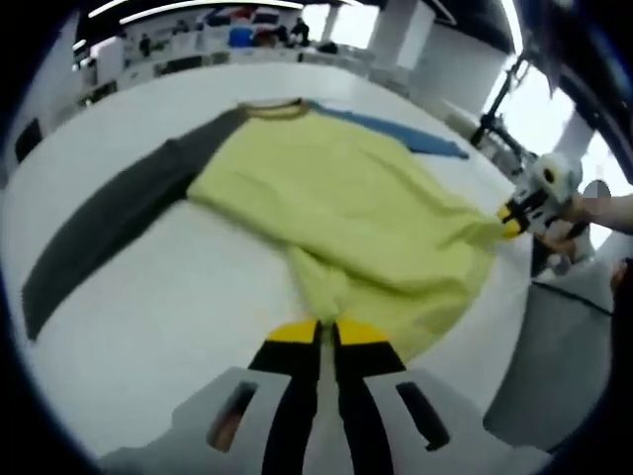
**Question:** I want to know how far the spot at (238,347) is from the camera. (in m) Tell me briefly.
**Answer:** The spot at (238,347) is at a depth of 0.109 m.

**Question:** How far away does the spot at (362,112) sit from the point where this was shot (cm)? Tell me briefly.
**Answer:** The spot at (362,112) has a depth from the camera of 42.8 cm.

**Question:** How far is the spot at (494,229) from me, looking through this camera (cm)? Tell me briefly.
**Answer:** The distance from the camera to the spot at (494,229) is 20.4 cm.

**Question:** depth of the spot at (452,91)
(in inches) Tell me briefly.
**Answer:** From where the picture was taken, the spot at (452,91) is about 117.4 in away.

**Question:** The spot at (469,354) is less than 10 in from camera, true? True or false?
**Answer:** True

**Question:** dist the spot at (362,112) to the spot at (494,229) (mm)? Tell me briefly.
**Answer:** The spot at (494,229) lies at a distance from the spot at (362,112) of about 375 mm.

